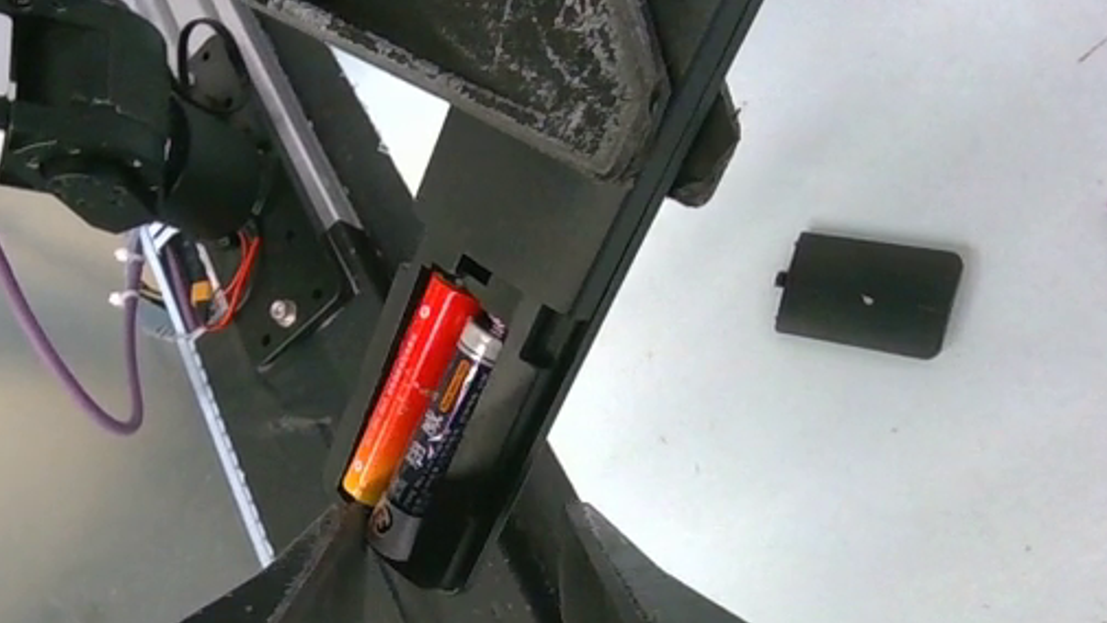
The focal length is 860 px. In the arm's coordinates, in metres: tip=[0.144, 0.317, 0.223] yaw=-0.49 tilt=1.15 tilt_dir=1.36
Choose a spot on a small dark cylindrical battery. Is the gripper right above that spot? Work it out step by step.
Small dark cylindrical battery: pixel (395, 527)
Spot straight below the gripper: (463, 515)
Offset right in the image ≈ -0.009 m
Offset up in the image ≈ -0.002 m
Image right, in the arm's axes = (cos(yaw), sin(yaw)) = (cos(-0.49), sin(-0.49)) = (0.882, -0.471)
Image up, in the arm's axes = (-sin(yaw), cos(yaw)) = (0.471, 0.882)
Move = offset right * image right + offset up * image up = -0.009 * (0.882, -0.471) + (-0.002) * (0.471, 0.882) = (-0.009, 0.002) m
Goal = tip + move = (0.144, 0.317) + (-0.009, 0.002) = (0.135, 0.319) m
Length of the move = sqrt((-0.009)^2 + 0.002^2) = 0.009 m
Lined up (within 0.02 m)? 0.009 < 0.02, so yes
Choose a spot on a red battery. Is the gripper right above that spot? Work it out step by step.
Red battery: pixel (448, 308)
Spot straight below the gripper: (463, 515)
Offset right in the image ≈ 0.008 m
Offset up in the image ≈ 0.032 m
Image right, in the arm's axes = (cos(yaw), sin(yaw)) = (cos(-0.49), sin(-0.49)) = (0.882, -0.471)
Image up, in the arm's axes = (-sin(yaw), cos(yaw)) = (0.471, 0.882)
Move = offset right * image right + offset up * image up = 0.008 * (0.882, -0.471) + 0.032 * (0.471, 0.882) = (0.022, 0.024) m
Goal = tip + move = (0.144, 0.317) + (0.022, 0.024) = (0.166, 0.341) m
Length of the move = sqrt(0.022^2 + 0.024^2) = 0.033 m
Lined up (within 0.02 m)? 0.033 >= 0.02, so no
